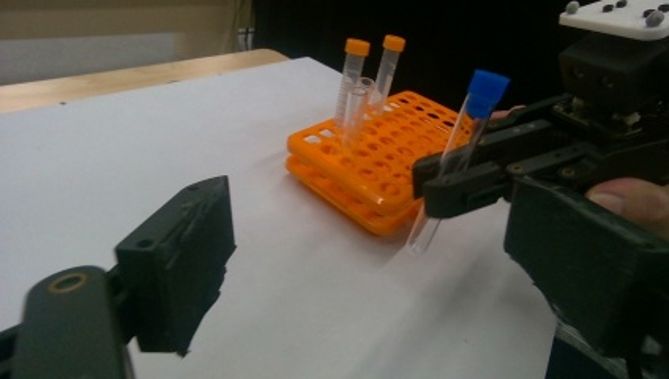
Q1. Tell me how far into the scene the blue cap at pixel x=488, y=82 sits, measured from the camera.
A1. Around 15.7 cm.

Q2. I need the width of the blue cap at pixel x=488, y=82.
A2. Best guess: 1.5 cm.

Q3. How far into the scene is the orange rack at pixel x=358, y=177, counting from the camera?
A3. It's roughly 29.0 cm from the lens.

